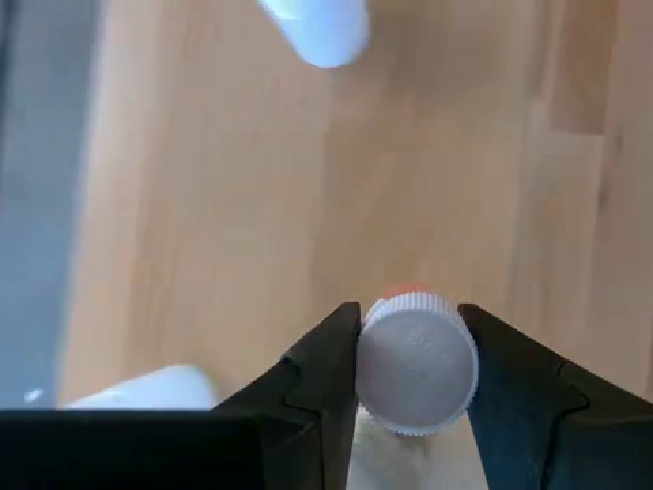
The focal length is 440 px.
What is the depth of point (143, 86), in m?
0.200
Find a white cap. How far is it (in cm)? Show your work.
Pixel: (416, 381)
Edges: (417, 291), (417, 433)
Apparent size = 433 - 291 = 142 px
Physical size ≈ 2.8 cm
Depth = focal length · physical size / apparent size = 440 · 2.8 / 142 = 8.7 cm
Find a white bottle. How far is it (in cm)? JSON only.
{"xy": [323, 25], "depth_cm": 15.5}
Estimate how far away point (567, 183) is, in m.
0.307
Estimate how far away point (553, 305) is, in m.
0.307
